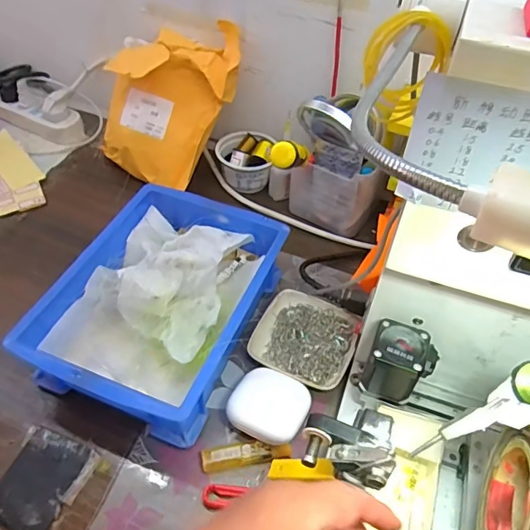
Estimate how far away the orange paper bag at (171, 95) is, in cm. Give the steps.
Edges: (171, 30), (171, 188)
Real size ≈ 20.1 cm
Size in the image = 188 - 30 = 158 px
Focal length ≈ 490 px
Depth = focal length · real size / size in the image = 490 · 20.1 / 158 = 62.3 cm
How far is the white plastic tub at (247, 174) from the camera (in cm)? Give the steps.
Edges: (243, 130), (244, 194)
Real size ≈ 8.7 cm
Size in the image = √((244 - 243)² + (194 - 130)²) = 64 px
Depth = focal length · real size / size in the image = 490 · 8.7 / 64 = 66.6 cm
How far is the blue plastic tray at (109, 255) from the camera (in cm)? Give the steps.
Edges: (203, 197), (98, 400)
Real size ≈ 23.2 cm
Size in the image = √((203 - 98)² + (400 - 197)²) = 229 px
Depth = focal length · real size / size in the image = 490 · 23.2 / 229 = 49.6 cm
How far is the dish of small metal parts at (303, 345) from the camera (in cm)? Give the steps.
Edges: (261, 318), (351, 359)
Real size ≈ 10.2 cm
Size in the image = √((351 - 261)² + (359 - 318)²) = 99 px
Depth = focal length · real size / size in the image = 490 · 10.2 / 99 = 50.5 cm
